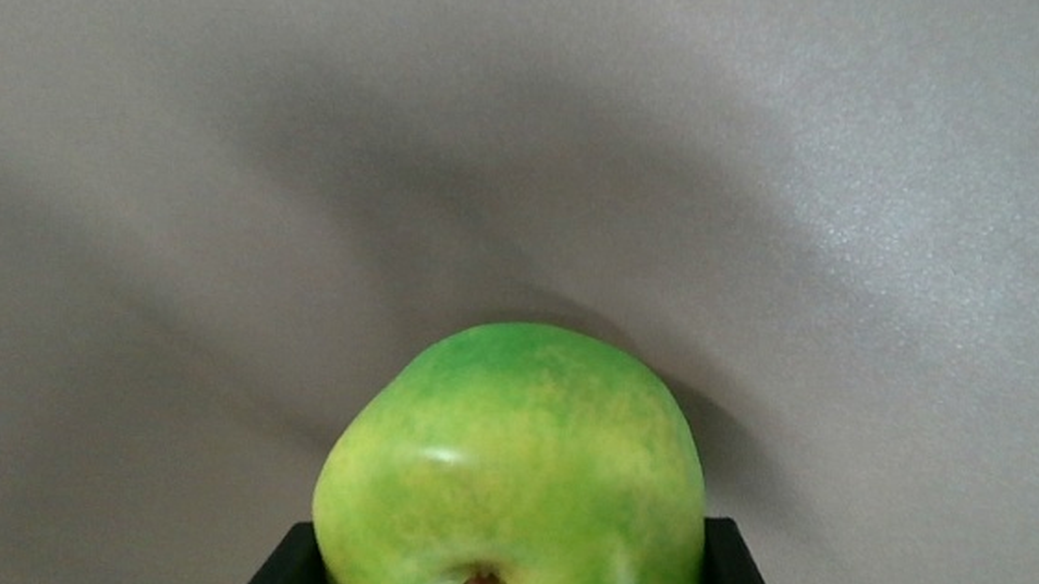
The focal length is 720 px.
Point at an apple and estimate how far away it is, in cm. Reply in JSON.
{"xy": [511, 499], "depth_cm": 11.6}
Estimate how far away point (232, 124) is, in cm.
18.6
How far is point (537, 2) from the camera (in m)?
0.168
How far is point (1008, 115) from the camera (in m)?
0.154
